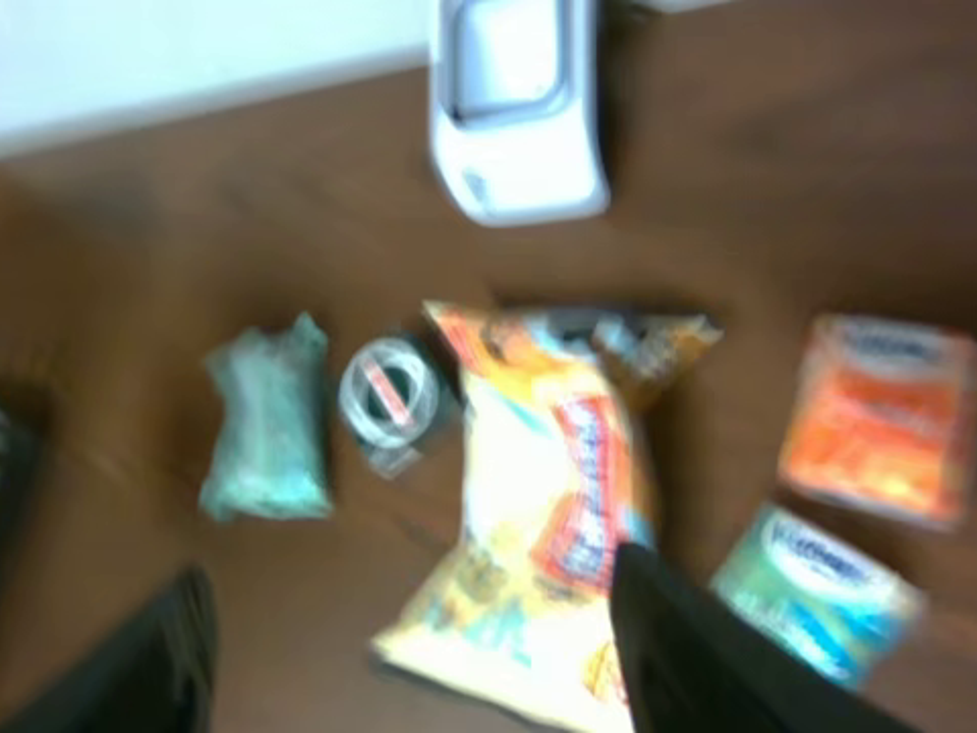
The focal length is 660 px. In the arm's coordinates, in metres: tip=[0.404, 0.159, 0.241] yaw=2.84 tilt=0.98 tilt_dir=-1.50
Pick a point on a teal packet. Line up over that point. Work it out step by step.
Teal packet: pixel (811, 591)
Where the gripper would land: (665, 665)
Error right in the picture ~ 0.062 m
Error up in the picture ~ 0.023 m
Picture right, in the arm's axes = (cos(yaw), sin(yaw)) = (cos(2.84), sin(2.84)) = (-0.955, 0.297)
Picture up, in the arm's axes = (-sin(yaw), cos(yaw)) = (-0.297, -0.955)
Move = error right * picture right + error up * picture up = 0.062 * (-0.955, 0.297) + 0.023 * (-0.297, -0.955) = (-0.066, -0.004) m
Goal = tip + move = (0.404, 0.159) + (-0.066, -0.004) = (0.338, 0.155) m
Length of the move = sqrt((-0.066)**2 + (-0.004)**2) = 0.066 m
Lined up already (within 0.02 m)? 0.066 >= 0.02, so no
